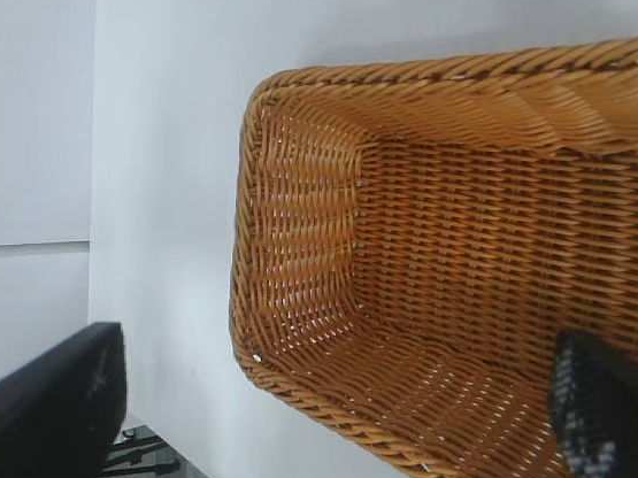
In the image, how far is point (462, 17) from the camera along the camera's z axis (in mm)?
342

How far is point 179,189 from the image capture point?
1.984 feet

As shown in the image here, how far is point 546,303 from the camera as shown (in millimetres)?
304

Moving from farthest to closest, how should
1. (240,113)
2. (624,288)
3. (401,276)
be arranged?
(240,113)
(401,276)
(624,288)

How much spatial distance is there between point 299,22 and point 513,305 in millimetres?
272

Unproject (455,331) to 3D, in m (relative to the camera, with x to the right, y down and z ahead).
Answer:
(0.081, 0.054, 0.347)

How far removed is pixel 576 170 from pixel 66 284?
728mm

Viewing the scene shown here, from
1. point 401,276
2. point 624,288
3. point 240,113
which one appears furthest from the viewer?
point 240,113

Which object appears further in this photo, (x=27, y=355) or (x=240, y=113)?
(x=27, y=355)

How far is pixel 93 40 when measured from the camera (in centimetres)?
77.4

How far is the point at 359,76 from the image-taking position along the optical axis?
29.1 cm

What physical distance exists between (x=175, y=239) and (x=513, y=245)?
1.292 feet

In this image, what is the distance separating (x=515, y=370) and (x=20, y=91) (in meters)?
0.684

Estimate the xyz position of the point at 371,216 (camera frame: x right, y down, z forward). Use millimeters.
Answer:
(36, -15, 394)

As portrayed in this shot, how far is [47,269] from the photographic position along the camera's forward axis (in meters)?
0.817

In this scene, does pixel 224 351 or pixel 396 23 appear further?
pixel 224 351

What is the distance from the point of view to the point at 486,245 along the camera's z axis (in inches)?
12.93

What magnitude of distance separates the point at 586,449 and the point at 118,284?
27.00 inches

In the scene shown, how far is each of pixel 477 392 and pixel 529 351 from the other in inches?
1.39

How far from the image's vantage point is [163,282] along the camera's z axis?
64.0 cm

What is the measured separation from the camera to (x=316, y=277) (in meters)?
0.405

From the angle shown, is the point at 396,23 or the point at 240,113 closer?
the point at 396,23

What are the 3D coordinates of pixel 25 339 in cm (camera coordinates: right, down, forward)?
(-39.3, 13.4, 82.0)
